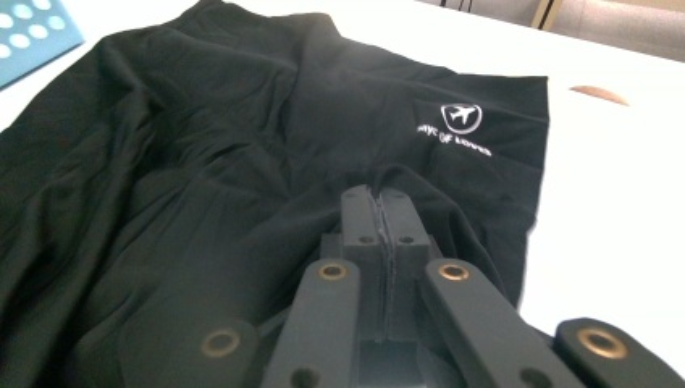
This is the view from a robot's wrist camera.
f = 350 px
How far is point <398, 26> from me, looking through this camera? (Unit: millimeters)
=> 323 millimeters.
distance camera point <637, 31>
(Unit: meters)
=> 1.310 meters.
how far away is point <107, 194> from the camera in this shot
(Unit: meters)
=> 0.185 meters.
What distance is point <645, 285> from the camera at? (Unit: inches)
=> 6.1 inches.
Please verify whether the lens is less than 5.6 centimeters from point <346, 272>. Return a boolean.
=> False
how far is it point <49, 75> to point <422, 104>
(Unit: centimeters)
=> 29.1 centimeters.
